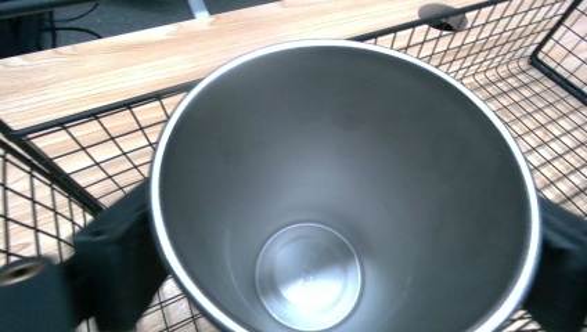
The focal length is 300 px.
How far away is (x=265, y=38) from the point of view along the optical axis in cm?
27.2

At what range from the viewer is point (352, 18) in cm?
29.3

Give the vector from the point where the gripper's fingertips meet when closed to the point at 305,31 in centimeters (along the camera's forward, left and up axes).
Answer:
(16.7, -0.2, 13.3)

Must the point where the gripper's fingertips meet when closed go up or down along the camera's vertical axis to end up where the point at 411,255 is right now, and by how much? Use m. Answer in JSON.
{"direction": "down", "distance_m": 0.023}

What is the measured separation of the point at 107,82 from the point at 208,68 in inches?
3.12

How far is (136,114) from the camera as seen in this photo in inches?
8.68

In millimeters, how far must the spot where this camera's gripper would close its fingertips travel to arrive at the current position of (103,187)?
150

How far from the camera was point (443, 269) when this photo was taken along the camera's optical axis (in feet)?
0.263

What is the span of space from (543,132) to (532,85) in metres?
0.054

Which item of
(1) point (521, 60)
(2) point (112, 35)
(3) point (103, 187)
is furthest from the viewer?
(2) point (112, 35)

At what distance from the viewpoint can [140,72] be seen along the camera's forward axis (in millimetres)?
243

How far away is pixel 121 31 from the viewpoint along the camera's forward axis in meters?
1.306

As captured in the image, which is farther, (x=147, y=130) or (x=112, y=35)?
(x=112, y=35)

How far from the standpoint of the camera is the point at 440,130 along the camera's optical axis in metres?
0.083

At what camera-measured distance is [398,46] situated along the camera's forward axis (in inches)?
10.85

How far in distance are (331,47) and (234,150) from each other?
0.136ft

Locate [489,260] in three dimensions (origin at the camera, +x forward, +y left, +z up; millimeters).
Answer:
(63, -42, -20)

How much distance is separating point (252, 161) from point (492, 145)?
0.069 m

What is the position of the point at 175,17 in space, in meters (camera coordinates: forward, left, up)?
(1.374, 0.540, 0.684)

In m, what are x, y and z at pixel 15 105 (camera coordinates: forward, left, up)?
(0.219, 0.203, 0.044)

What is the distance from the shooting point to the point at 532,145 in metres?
0.217

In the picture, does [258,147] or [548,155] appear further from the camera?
[548,155]

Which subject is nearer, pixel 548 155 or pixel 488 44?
pixel 548 155

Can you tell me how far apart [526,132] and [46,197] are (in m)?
0.331

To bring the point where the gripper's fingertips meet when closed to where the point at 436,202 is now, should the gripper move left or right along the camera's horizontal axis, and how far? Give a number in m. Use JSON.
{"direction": "right", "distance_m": 0.032}

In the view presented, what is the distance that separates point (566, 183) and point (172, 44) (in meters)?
0.320

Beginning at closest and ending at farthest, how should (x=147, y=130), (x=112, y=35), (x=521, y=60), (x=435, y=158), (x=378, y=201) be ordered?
(x=435, y=158) < (x=378, y=201) < (x=147, y=130) < (x=521, y=60) < (x=112, y=35)
